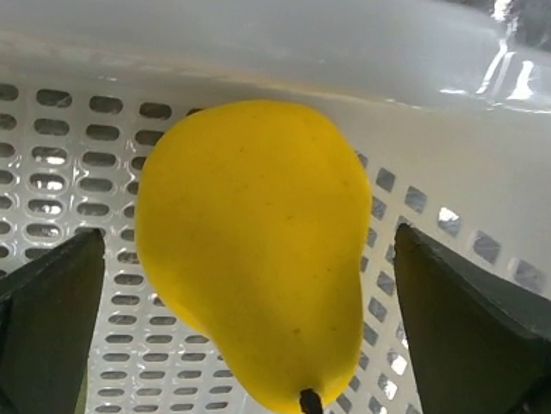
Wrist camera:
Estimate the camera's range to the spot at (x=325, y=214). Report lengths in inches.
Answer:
5.7 in.
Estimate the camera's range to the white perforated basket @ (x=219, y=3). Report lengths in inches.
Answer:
2.9 in.
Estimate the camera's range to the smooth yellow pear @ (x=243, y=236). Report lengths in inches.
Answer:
5.5 in.
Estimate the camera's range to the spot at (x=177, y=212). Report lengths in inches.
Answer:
5.8 in.
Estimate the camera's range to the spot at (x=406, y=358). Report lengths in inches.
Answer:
7.0 in.
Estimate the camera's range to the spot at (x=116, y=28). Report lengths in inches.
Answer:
2.9 in.
